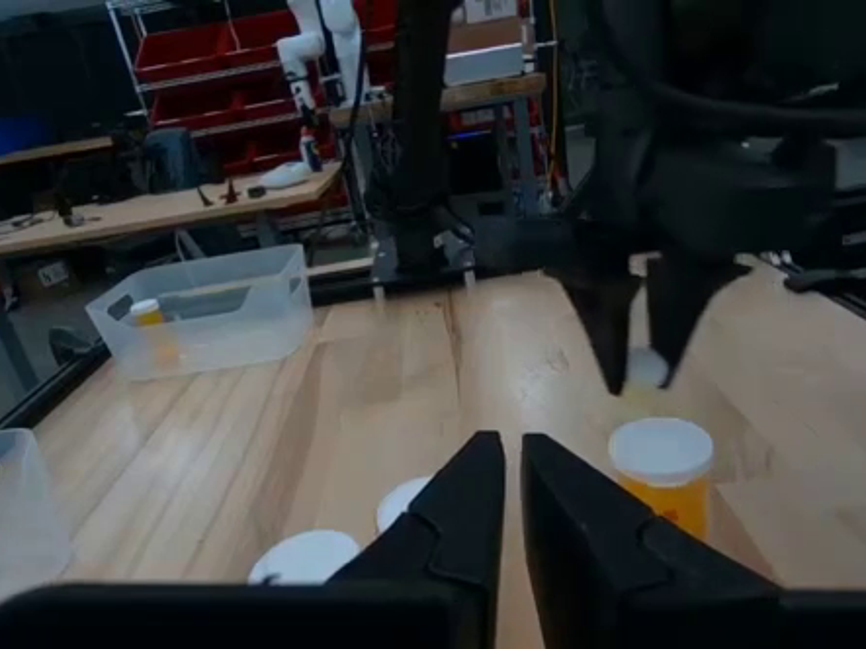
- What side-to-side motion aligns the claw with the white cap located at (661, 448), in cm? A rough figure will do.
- Right: 8 cm
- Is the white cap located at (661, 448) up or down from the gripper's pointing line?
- Down
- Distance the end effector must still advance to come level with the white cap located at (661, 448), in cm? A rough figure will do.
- ~16 cm
